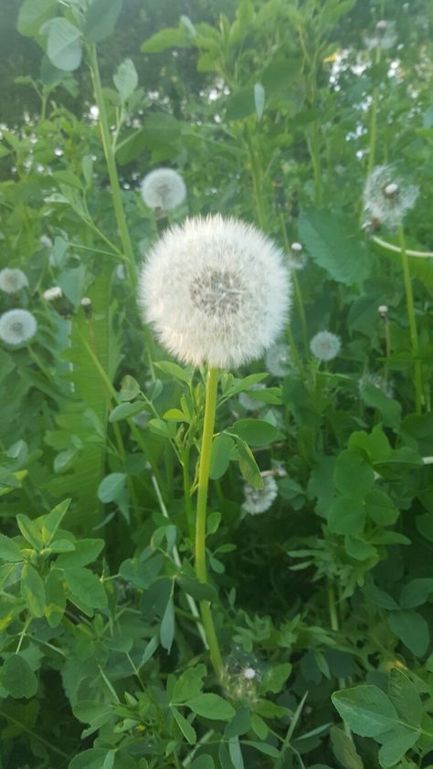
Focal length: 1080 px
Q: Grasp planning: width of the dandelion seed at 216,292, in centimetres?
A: Roughly 5 centimetres.
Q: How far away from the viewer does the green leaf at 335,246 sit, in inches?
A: It's roughly 21 inches from the lens.
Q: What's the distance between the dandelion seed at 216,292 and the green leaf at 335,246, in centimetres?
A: They're about 20 centimetres apart.
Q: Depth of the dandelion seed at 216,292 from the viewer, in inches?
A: About 14 inches.
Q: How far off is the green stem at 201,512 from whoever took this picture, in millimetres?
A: Depth: 372 millimetres.
